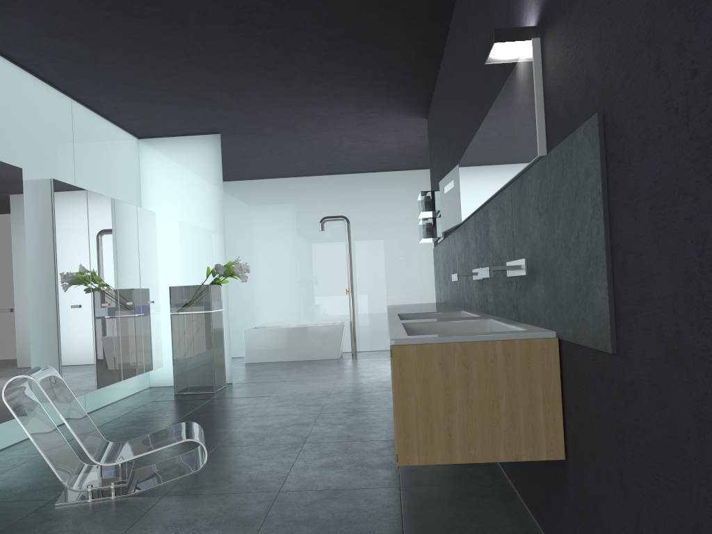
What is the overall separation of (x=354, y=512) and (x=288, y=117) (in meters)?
6.30

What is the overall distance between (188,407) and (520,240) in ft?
17.5

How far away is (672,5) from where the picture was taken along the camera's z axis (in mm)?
1534

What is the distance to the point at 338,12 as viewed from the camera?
5.49 metres

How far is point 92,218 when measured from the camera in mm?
6894

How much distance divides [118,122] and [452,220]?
5.21 m

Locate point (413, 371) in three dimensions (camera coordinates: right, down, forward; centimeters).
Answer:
(25, 40, 271)

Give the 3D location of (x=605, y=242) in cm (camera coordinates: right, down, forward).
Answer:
(82, -13, 204)

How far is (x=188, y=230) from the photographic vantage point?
30.5 feet

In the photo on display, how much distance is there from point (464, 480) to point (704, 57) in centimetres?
330

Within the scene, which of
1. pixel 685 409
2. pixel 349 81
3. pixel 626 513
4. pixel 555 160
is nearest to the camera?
pixel 685 409

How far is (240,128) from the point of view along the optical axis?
9.11 meters

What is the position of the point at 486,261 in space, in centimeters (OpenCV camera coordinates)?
(93, -14, 442)

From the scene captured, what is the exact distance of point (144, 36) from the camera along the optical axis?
578cm

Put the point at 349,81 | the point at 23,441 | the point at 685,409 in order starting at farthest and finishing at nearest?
the point at 349,81, the point at 23,441, the point at 685,409

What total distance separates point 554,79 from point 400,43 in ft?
13.2

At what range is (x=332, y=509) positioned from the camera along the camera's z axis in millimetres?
3709

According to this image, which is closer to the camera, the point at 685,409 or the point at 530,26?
the point at 685,409

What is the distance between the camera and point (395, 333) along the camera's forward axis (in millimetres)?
3070

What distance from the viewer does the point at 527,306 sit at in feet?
10.5

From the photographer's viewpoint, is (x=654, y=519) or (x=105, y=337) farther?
(x=105, y=337)

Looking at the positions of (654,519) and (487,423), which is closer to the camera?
(654,519)

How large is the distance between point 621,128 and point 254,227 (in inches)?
459
